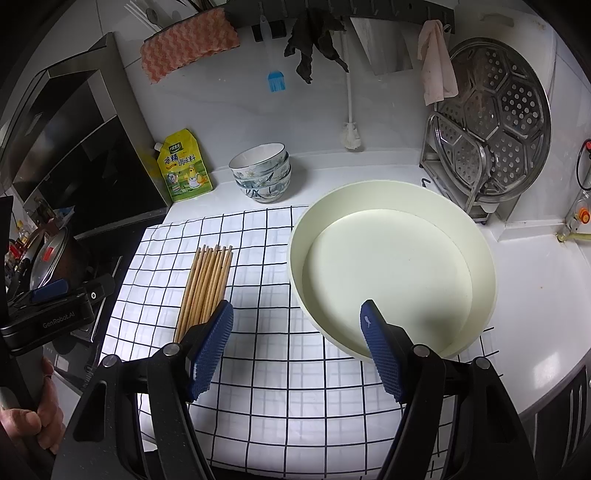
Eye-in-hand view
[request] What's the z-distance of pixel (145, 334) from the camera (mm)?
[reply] approximately 316 mm
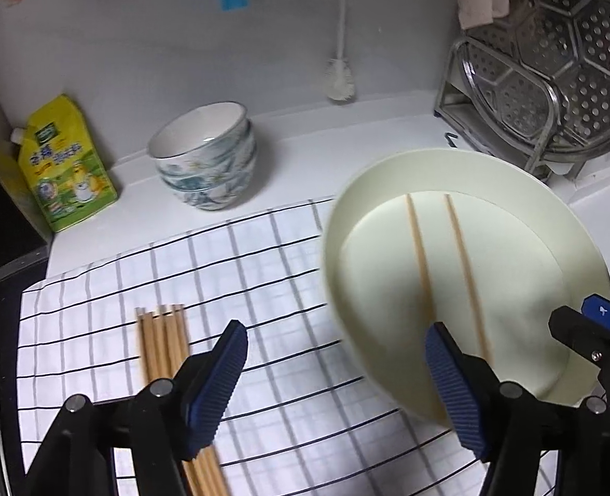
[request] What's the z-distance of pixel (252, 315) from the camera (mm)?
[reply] approximately 298 mm
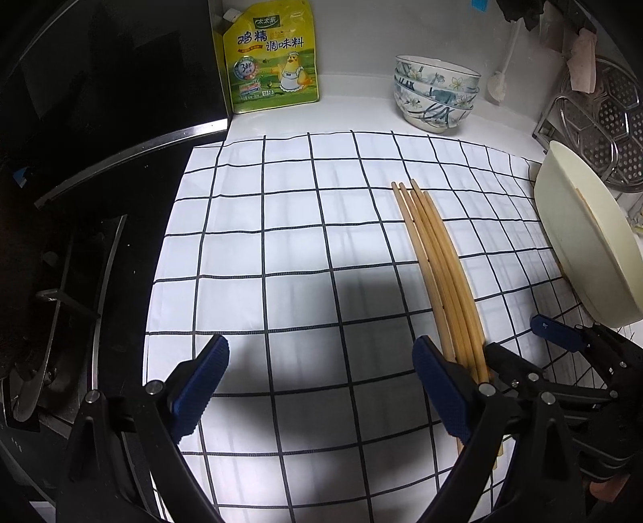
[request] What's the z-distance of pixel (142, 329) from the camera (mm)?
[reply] approximately 147 mm
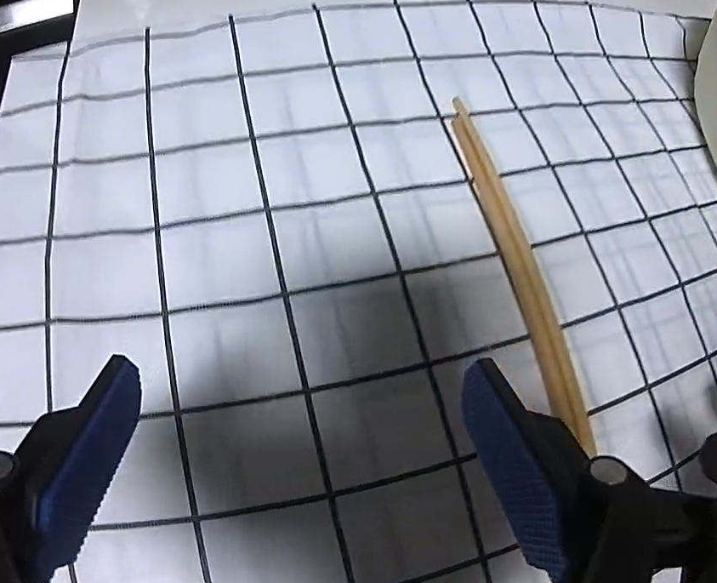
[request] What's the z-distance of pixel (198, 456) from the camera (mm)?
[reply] approximately 172 mm
